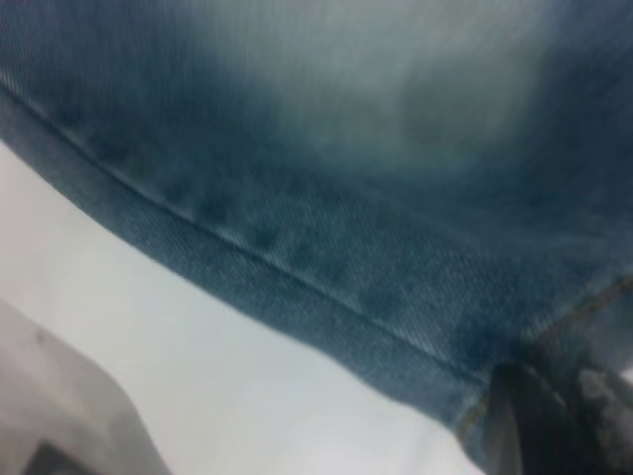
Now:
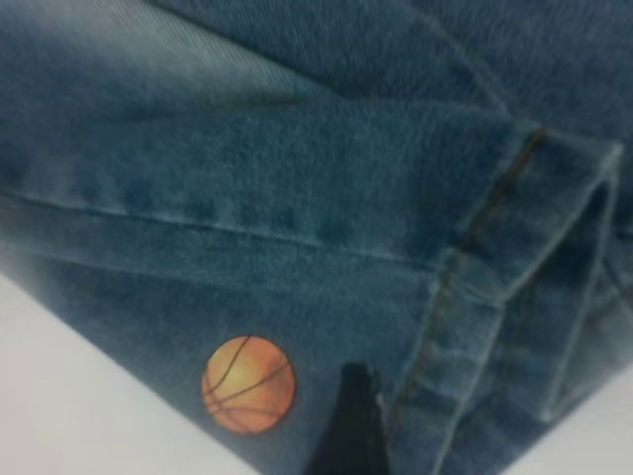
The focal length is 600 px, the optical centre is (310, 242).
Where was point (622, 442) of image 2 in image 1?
out of view
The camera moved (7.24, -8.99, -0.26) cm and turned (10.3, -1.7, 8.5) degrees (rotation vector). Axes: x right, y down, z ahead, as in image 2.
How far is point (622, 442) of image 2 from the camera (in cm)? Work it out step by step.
Same point in image 1: out of view, so can't triangulate
Depth by eye ≈ 20.5 cm
